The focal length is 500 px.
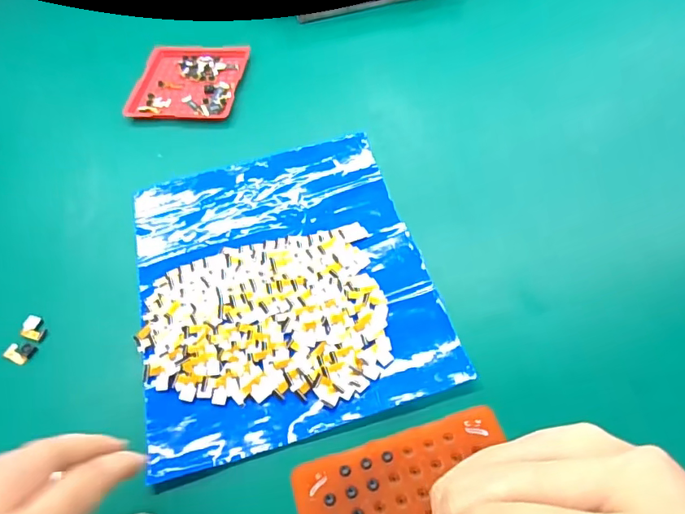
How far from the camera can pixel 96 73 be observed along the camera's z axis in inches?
19.79

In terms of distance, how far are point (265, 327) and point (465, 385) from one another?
0.427ft

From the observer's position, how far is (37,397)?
32.3 cm

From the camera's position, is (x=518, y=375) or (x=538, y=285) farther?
(x=538, y=285)

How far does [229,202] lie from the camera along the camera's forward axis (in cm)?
39.5

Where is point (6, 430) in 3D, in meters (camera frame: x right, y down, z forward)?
(-0.209, 0.108, 0.313)

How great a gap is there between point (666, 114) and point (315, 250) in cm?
31.1

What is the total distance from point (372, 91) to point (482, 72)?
103 mm

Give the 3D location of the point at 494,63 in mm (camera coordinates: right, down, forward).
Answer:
(141, -179, 466)

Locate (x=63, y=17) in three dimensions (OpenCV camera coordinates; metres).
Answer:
(-0.319, -0.274, 0.574)

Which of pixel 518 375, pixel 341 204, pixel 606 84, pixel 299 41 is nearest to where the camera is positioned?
pixel 518 375

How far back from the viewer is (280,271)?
0.351 meters

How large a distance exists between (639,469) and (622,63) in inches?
17.29

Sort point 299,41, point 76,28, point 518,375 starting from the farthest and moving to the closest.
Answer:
point 76,28, point 299,41, point 518,375

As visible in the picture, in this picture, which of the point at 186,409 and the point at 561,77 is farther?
the point at 561,77

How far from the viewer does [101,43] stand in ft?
1.770

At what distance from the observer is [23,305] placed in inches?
13.84

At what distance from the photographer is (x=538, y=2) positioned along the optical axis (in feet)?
1.683

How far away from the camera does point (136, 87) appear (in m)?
0.481

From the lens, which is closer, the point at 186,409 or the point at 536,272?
the point at 186,409

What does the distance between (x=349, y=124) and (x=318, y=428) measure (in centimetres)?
25.5

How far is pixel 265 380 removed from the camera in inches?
12.16

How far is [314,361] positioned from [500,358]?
11.3 centimetres
